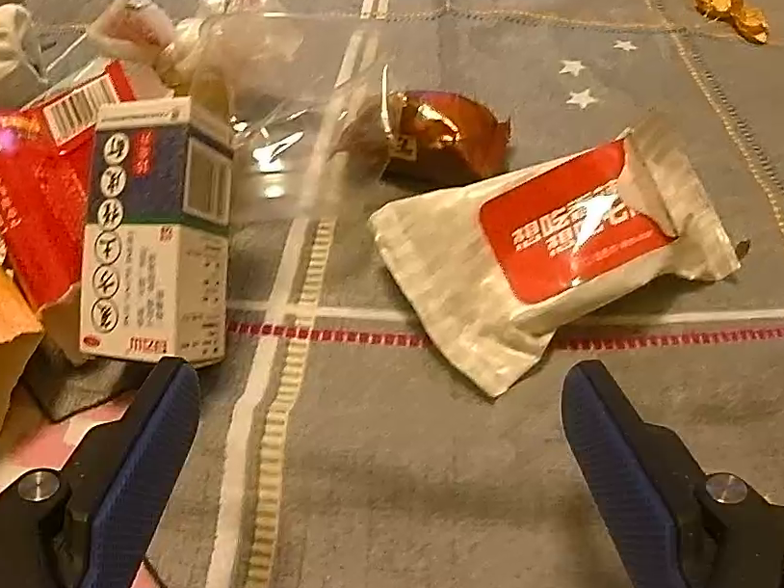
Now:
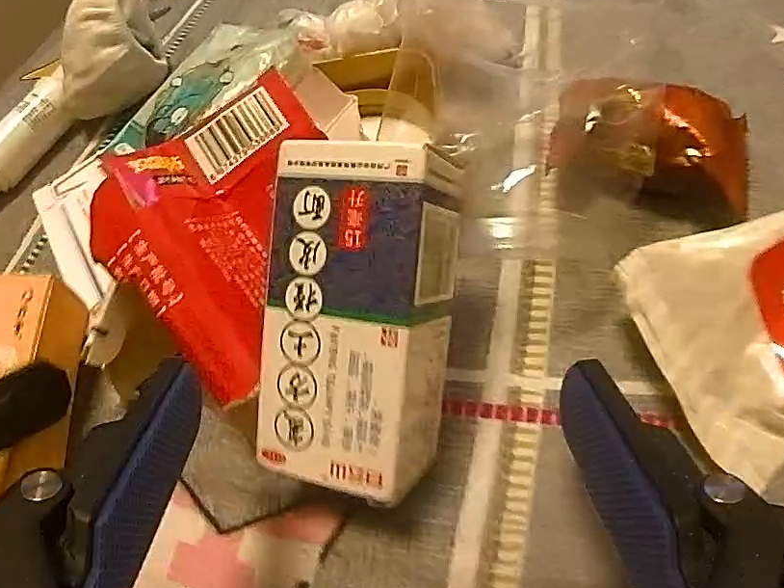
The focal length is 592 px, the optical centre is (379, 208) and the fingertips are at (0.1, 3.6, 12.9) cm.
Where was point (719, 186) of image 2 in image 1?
[472, 167]
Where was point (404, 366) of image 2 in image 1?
[178, 255]
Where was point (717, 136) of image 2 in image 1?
[475, 130]
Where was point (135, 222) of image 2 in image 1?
out of view
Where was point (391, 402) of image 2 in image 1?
[169, 282]
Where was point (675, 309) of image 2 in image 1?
[420, 248]
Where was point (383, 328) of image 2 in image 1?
[162, 227]
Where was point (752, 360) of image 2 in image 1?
[488, 289]
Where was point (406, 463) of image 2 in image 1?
[188, 340]
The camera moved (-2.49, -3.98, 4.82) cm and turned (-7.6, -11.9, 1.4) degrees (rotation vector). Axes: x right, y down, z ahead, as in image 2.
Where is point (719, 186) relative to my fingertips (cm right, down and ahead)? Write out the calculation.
Same point in image 1: (472, 167)
Lens distortion: too large to triangulate
Depth by eye ≈ 15.6 cm
Right of the camera ≈ 10.2 cm
Down from the camera ≈ -0.6 cm
From the fingertips = (right, down, depth) − fingertips = (10.2, -0.6, 15.6) − (0.1, 3.6, 12.9) = (10.1, -4.2, 2.7) cm
If I closed now, would that point be between the fingertips? no
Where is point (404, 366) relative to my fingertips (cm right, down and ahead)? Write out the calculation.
Same point in image 1: (178, 255)
Lens distortion: small
Corrected for the turn = (178, 255) rotated by (7.6, 11.9, -1.4) degrees = (308, 179)
Disparity in y = 179 − 366 = -187 px
Pixels from centre = 179 − 208 = -29 px
Depth = (focal length × move down − pixels from centre × move ahead) ÷ disparity = (592 × (-3.98) − (-29) × 4.82) ÷ (-187) = (-2356.16 − (-139.78)) ÷ (-187) = -2216.38 ÷ (-187) = 11.9 cm
Right of the camera = (x − centre x) × depth ÷ focal length = (404 − 379) × 11.9 ÷ 592 = 0.5 cm
Down from the camera = (y − centre y) × depth ÷ focal length = (366 − 208) × 11.9 ÷ 592 = 3.2 cm
From the fingertips = (right, down, depth) − fingertips = (0.5, 3.2, 11.9) − (0.1, 3.6, 12.9) = (0.4, -0.4, -1.0) cm
If I closed now, would that point be between the fingertips? yes
